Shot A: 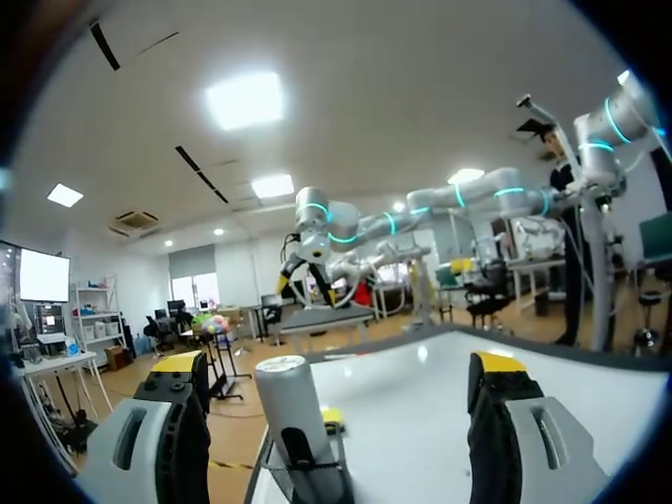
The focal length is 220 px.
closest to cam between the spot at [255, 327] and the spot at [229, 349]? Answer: The spot at [229, 349]
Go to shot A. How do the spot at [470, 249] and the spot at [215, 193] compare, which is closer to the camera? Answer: The spot at [215, 193]
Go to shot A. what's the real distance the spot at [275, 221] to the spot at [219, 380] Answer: ~3.35 m
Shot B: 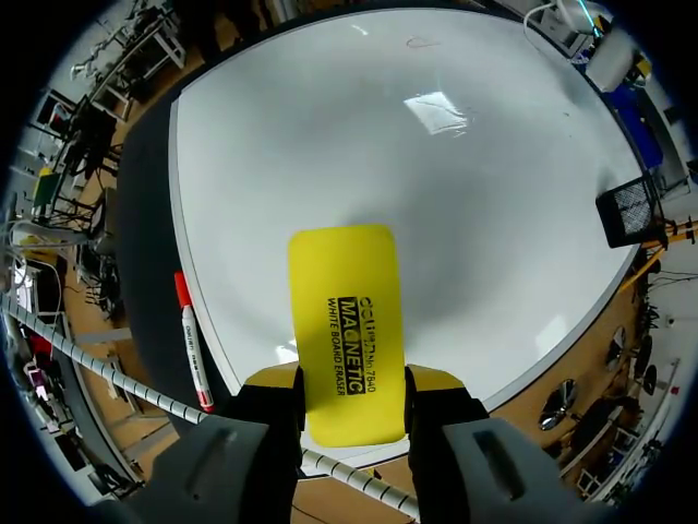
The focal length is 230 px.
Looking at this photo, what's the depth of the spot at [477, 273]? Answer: ~0.17 m
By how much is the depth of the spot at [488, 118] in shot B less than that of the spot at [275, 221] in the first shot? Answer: 4.34 m
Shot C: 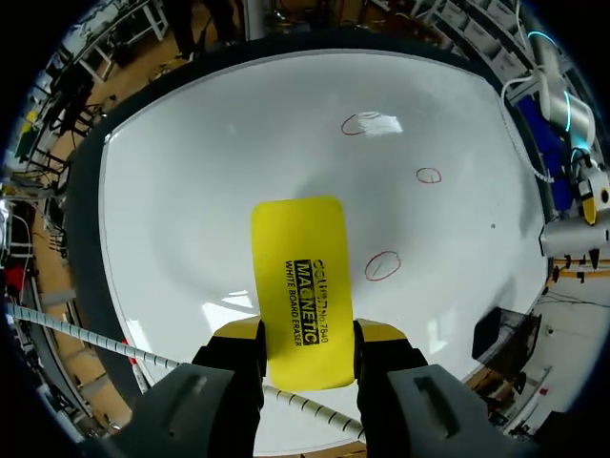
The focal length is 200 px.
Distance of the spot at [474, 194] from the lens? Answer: ~0.21 m
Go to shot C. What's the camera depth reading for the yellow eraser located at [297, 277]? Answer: ~0.09 m
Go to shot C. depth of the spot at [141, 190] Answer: ~0.18 m
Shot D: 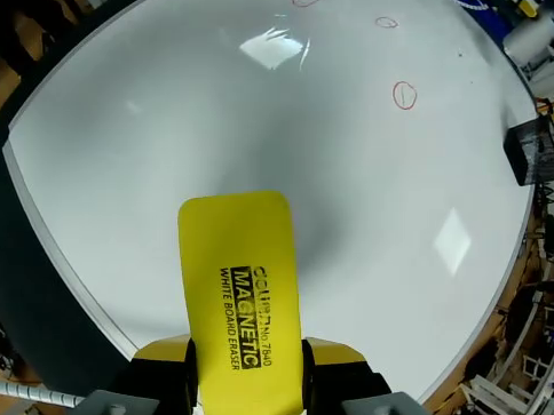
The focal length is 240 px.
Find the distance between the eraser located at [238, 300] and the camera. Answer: ~0.09 m
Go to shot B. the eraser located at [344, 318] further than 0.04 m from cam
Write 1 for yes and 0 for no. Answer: 1
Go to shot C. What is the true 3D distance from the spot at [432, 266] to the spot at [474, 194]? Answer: ~0.13 m
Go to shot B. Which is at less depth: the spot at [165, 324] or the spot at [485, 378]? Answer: The spot at [485, 378]
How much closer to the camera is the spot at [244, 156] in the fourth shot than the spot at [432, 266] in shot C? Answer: 0.03 m
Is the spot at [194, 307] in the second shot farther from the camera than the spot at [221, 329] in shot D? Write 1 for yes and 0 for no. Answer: 1
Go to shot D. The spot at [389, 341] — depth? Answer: ~0.17 m
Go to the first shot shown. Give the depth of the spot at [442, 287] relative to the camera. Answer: ~2.48 m
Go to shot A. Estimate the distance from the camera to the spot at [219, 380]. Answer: ~2.00 m
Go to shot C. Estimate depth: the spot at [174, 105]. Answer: ~0.19 m
